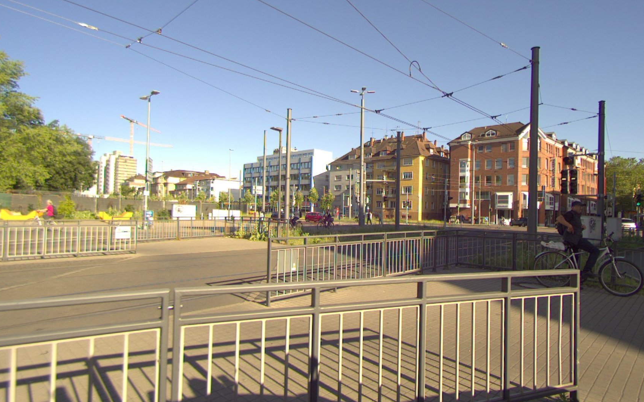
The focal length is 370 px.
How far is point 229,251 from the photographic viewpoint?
11.8 meters

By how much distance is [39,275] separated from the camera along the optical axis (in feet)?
24.6

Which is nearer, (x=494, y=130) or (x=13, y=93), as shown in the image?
(x=13, y=93)

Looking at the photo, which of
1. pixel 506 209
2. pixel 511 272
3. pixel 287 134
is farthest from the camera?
pixel 506 209

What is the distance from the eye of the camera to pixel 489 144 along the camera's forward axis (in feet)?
249

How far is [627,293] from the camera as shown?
666 cm

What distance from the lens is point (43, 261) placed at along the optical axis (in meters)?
8.92

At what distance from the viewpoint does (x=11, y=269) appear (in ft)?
26.4

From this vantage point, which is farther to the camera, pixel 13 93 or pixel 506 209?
pixel 506 209

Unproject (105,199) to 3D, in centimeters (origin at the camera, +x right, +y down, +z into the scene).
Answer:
(-2486, -17, 4345)

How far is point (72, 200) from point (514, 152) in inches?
2870

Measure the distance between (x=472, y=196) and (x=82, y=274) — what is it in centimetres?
7944

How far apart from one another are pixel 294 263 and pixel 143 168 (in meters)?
23.0

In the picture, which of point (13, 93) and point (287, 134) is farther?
point (13, 93)

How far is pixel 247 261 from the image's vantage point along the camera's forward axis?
32.7ft

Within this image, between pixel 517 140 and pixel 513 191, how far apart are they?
9.78 meters

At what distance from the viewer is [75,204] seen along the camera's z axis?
41270 mm

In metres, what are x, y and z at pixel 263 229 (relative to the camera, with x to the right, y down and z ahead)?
(-2.53, 1.16, 16.11)

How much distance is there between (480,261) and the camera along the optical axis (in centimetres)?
926

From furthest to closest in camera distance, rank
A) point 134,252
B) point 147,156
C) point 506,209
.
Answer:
point 506,209 → point 147,156 → point 134,252

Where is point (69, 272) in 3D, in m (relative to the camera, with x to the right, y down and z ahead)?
(-5.13, 1.41, 7.69)

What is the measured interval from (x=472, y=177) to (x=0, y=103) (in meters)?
78.1

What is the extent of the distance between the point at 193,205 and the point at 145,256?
130 ft
